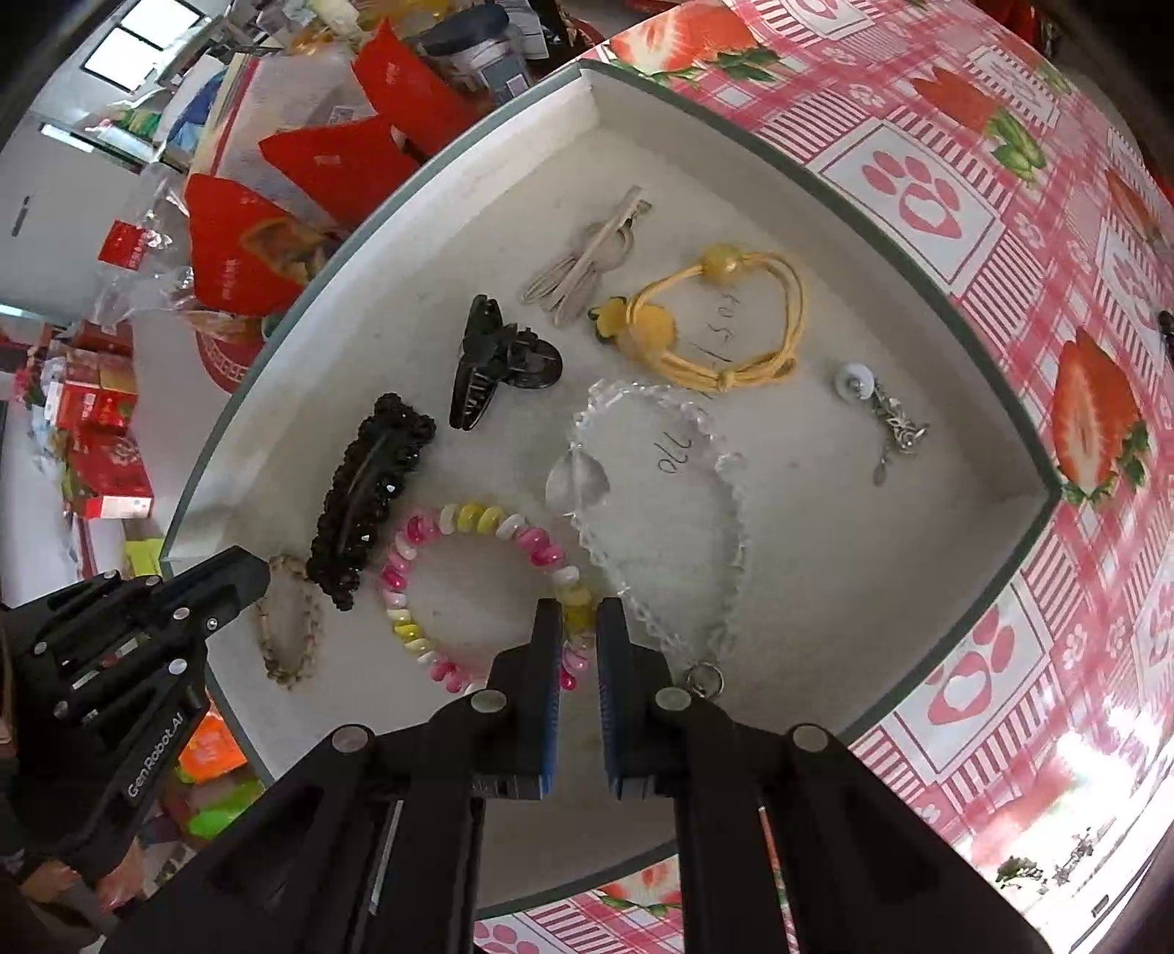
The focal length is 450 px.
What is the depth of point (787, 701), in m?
0.112
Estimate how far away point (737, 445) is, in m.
0.118
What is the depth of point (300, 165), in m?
0.232
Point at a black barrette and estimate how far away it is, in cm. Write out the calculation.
Location: (499, 352)
Edges: (460, 360), (558, 379)
Size in pixels = √((558 - 460)² + (379 - 360)²) = 100 px
Actual size ≈ 2.9 cm
Depth = focal length × actual size / size in pixels = 450 × 2.9 / 100 = 13.1 cm
